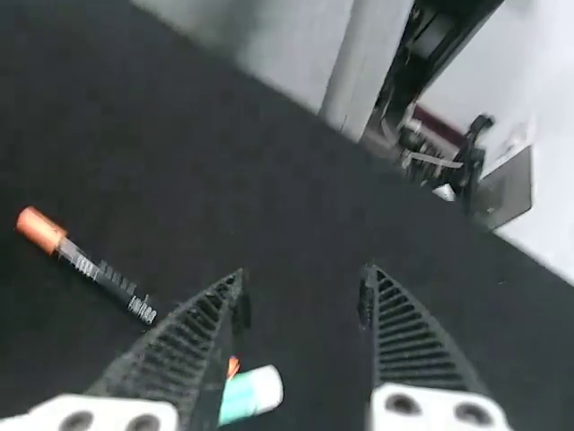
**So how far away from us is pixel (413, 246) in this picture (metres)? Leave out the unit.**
0.301

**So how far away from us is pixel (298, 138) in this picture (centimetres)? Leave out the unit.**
31.1

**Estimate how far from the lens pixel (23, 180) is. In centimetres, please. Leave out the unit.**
23.1

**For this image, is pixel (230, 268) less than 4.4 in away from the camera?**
No.

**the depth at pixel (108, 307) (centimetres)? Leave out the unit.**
21.5

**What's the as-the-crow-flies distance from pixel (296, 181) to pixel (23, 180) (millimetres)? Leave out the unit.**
168

